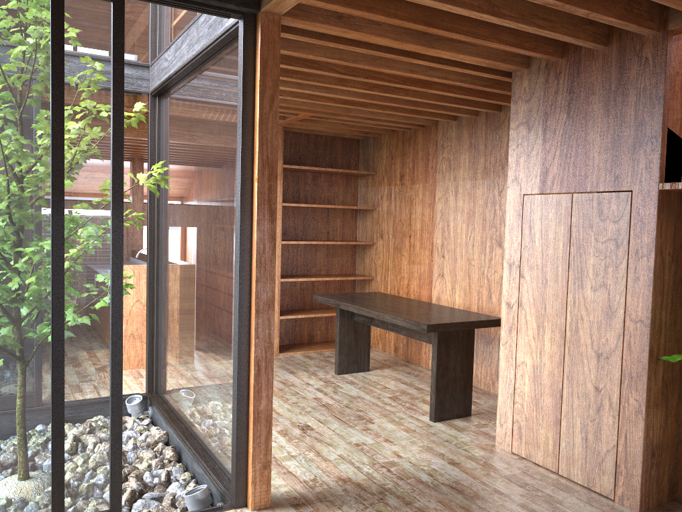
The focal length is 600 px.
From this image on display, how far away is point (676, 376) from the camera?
2936mm

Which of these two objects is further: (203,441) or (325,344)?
(325,344)

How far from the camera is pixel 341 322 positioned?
5303mm

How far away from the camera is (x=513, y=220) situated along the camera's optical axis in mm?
3576

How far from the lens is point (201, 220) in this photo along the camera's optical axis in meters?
3.54

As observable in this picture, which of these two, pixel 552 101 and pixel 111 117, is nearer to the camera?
pixel 111 117

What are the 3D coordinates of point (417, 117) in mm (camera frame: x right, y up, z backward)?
(702, 1259, -5429)

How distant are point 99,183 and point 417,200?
378 cm

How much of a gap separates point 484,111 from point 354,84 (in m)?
1.25

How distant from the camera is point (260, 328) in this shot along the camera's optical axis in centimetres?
276

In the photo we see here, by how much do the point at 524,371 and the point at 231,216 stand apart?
1.92 meters

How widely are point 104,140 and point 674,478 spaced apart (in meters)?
3.15

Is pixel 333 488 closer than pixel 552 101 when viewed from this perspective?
Yes

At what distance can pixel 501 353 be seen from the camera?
3663 millimetres

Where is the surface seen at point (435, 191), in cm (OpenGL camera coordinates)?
(89, 61, -556)

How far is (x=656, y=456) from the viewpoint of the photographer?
9.50ft

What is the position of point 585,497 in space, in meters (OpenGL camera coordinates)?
(1.25, -1.23, -3.01)

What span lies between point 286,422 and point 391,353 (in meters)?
2.36

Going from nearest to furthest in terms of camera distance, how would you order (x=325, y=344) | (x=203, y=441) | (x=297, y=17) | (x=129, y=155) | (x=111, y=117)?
(x=111, y=117), (x=297, y=17), (x=203, y=441), (x=325, y=344), (x=129, y=155)

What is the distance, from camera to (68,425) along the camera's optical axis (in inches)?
97.0

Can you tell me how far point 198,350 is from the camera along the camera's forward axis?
3.60 m

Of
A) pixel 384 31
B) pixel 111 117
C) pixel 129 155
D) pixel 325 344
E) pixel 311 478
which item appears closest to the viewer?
pixel 111 117

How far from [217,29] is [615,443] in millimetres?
2894
